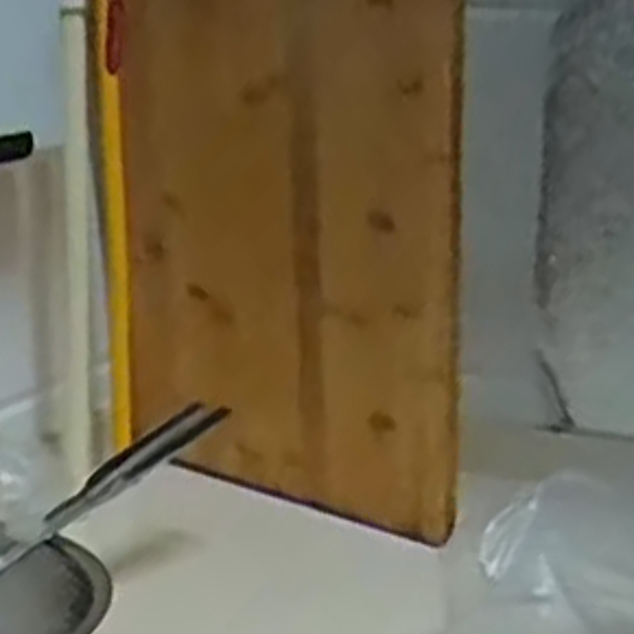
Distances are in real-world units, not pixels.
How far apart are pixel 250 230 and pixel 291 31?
0.541 feet

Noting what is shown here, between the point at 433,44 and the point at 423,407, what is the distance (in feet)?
0.872

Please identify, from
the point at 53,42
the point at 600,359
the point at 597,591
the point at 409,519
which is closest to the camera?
the point at 597,591

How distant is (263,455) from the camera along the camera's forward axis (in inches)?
41.60

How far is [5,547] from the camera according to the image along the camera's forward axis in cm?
74.8

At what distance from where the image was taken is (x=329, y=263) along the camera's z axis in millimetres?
961

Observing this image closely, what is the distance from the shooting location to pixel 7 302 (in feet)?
3.291

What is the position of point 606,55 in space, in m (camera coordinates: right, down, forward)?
(0.247, -0.223, 1.092)

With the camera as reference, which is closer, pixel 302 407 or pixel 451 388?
pixel 451 388

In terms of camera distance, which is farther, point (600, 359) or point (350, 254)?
point (600, 359)

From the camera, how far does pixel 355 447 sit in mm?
991

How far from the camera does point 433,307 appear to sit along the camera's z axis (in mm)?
896

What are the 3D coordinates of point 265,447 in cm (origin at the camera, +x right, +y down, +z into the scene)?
(-4.4, 11.2, 105.5)

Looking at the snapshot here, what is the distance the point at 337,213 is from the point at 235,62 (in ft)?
0.491

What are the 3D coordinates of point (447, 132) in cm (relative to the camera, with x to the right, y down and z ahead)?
(8.8, -12.5, 85.5)

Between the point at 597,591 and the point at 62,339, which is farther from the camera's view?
the point at 62,339

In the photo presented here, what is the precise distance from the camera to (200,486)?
1071 millimetres

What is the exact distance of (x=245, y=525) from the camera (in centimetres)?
99.9

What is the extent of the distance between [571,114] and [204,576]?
0.539 metres

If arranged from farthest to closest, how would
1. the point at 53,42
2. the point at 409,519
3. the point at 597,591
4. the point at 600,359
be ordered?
1. the point at 600,359
2. the point at 409,519
3. the point at 53,42
4. the point at 597,591

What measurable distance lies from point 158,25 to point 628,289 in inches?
17.95

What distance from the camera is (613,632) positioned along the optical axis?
2.514ft

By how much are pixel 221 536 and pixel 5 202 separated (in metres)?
0.321
